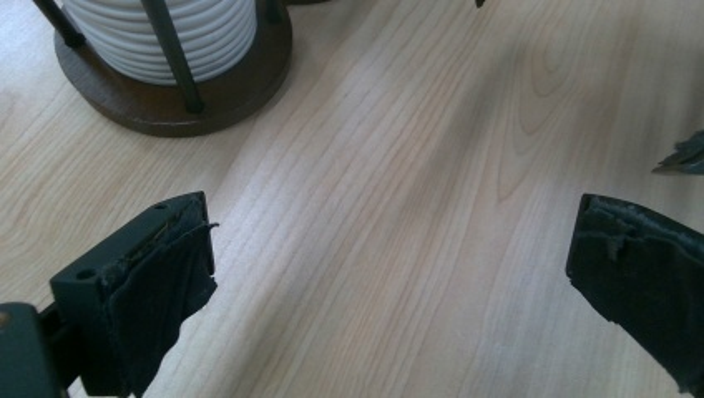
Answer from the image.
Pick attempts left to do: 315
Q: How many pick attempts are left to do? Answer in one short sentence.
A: There are 315 pick attempts left to do.
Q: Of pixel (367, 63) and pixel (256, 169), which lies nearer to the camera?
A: pixel (256, 169)
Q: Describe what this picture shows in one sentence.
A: Two dark gripper fingers reach over a light wood-grain surface, with a stack of white ridged items on a dark round base at the upper left.
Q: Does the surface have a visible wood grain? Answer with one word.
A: Yes
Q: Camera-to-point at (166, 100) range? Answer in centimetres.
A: 15.9 cm
